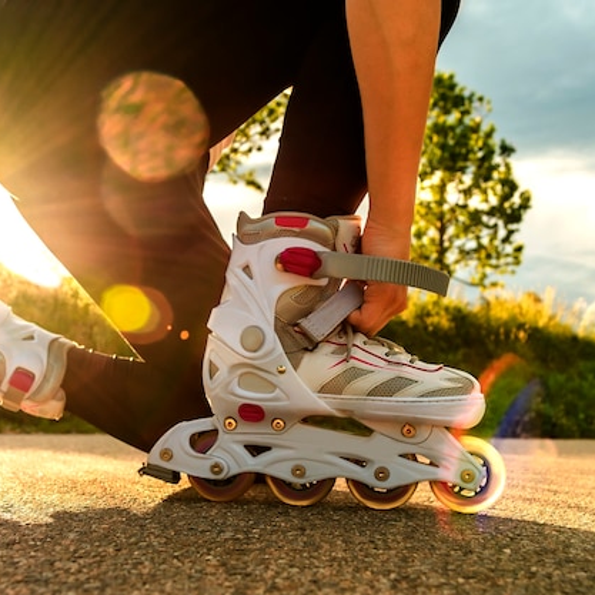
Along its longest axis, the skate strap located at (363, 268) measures 0.17 meters.
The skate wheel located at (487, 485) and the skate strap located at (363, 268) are 0.25 meters apart.
